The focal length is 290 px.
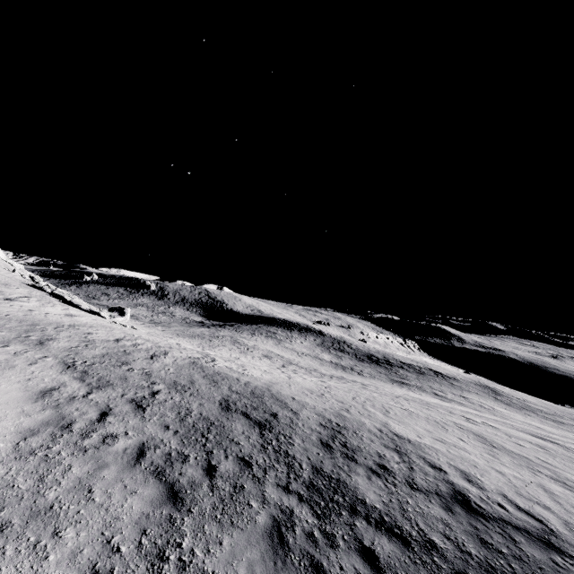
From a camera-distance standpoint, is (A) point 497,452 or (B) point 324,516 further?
(A) point 497,452

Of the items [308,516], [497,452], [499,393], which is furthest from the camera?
[499,393]

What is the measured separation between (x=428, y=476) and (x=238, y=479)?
6131 millimetres

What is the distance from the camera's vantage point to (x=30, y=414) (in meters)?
7.94

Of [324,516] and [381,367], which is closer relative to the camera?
[324,516]

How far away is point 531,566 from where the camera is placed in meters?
6.43

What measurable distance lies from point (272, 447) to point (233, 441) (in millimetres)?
1228

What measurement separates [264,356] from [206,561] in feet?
113

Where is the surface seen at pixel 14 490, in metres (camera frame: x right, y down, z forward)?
(-5.40, 4.03, 5.70)

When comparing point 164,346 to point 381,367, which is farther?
point 381,367

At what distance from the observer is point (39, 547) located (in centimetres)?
481

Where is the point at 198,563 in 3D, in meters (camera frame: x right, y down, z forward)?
(-1.59, 4.98, 5.16)

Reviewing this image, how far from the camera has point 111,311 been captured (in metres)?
40.2

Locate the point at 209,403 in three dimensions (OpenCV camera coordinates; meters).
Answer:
(-3.01, 4.51, 11.15)

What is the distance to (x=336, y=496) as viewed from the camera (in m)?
7.51

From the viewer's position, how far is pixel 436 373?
59438 mm

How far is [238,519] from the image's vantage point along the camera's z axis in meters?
6.23

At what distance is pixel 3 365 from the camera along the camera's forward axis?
388 inches

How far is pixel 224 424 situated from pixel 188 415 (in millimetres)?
1291

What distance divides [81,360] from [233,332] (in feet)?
167

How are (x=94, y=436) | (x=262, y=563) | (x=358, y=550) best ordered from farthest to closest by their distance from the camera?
(x=94, y=436) > (x=358, y=550) > (x=262, y=563)

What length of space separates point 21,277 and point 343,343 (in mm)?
66020

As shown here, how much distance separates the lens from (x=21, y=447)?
22.3 feet
